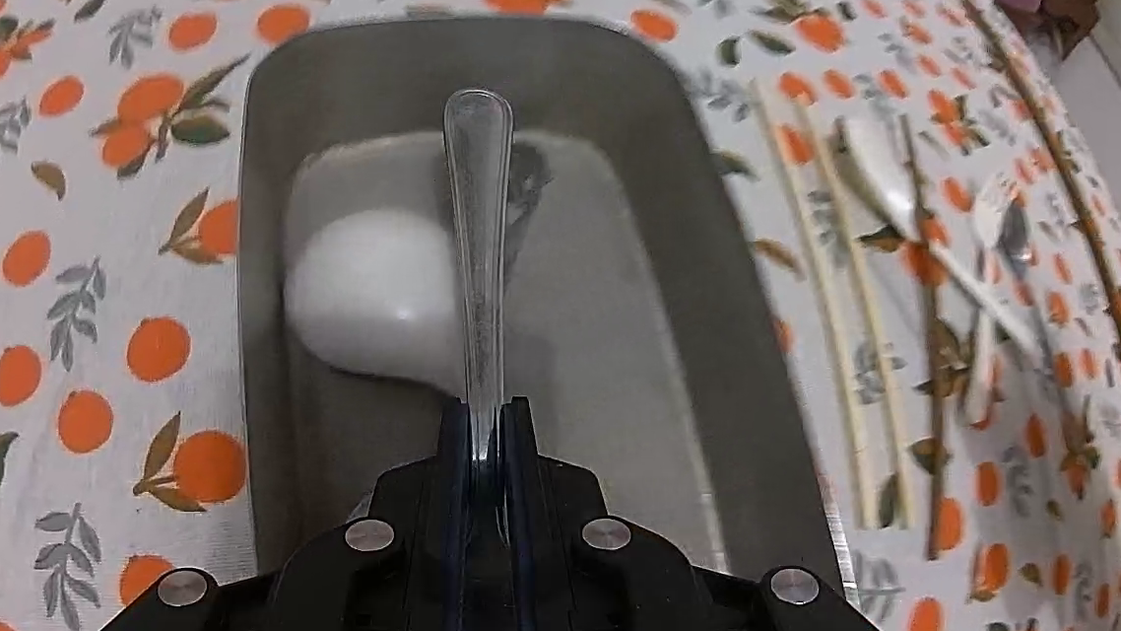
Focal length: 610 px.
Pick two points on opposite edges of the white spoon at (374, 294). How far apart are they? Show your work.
Physical span ≈ 4.7 cm
Endpoints: (374, 210), (374, 376)
Span in the image = 376 - 210 = 166 px
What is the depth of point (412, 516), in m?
0.087
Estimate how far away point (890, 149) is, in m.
0.251
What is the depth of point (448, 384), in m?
0.158
